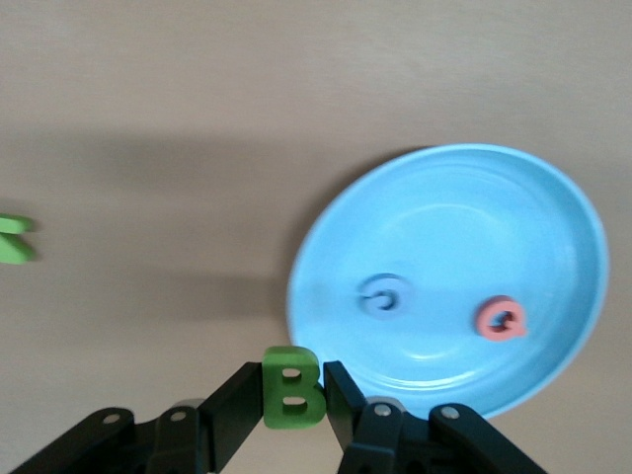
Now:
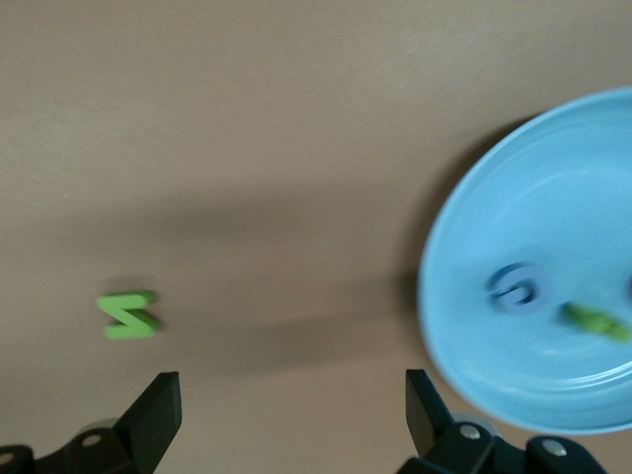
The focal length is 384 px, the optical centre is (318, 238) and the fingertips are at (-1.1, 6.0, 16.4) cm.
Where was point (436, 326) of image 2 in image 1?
[303, 313]
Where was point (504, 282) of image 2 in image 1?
[372, 288]
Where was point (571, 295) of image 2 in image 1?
[425, 311]
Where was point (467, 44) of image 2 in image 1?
[388, 65]
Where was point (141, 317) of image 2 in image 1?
[13, 243]
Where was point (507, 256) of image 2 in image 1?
[380, 265]
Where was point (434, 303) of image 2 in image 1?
[306, 292]
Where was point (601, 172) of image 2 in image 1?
[475, 212]
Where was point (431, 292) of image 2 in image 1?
[305, 281]
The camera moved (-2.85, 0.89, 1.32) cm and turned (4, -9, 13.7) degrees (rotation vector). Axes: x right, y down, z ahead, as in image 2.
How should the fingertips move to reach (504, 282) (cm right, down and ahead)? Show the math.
Match in image 1: (372, 288)
Lens distortion: small
Without the rotation = (372, 288) rotated by (-4, 9, -13.7) degrees = (450, 295)
Parallax in x = 450 - 504 = -54 px
Pixels from centre = 450 - 318 = 132 px
Depth = (focal length * move right - pixels from centre * move ahead) / parallax = (384 * (-2.85) - 132 * 1.32) / (-54) = (-1094.4 - 174.24) / (-54) = -1268.64 / (-54) = 23.5 cm
Right of the camera = (x - centre x) * depth / focal length = (504 - 318) * 23.5 / 384 = 11.4 cm
Down from the camera = (y - centre y) * depth / focal length = (282 - 238) * 23.5 / 384 = 2.7 cm
Offset = (right, down, depth) - fingertips = (11.4, 2.7, 23.5) - (-1.1, 6.0, 16.4) = (12.5, -3.3, 7.1) cm
Between the fingers? no
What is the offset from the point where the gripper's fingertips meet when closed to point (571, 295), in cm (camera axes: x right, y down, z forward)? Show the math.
Match in image 1: (425, 311)
Lens distortion: small
Without the rotation = (425, 311) rotated by (-4, 9, -13.7) degrees = (514, 307)
Parallax in x = 514 - 571 = -57 px
Pixels from centre = 514 - 318 = 196 px
Depth = (focal length * move right - pixels from centre * move ahead) / parallax = (384 * (-2.85) - 196 * 1.32) / (-57) = (-1094.4 - 258.72) / (-57) = -1353.12 / (-57) = 23.7 cm
Right of the camera ≈ 15.8 cm
Down from the camera ≈ 3.6 cm
Offset = (right, down, depth) - fingertips = (15.8, 3.6, 23.7) - (-1.1, 6.0, 16.4) = (16.9, -2.4, 7.3) cm
Between the fingers? no
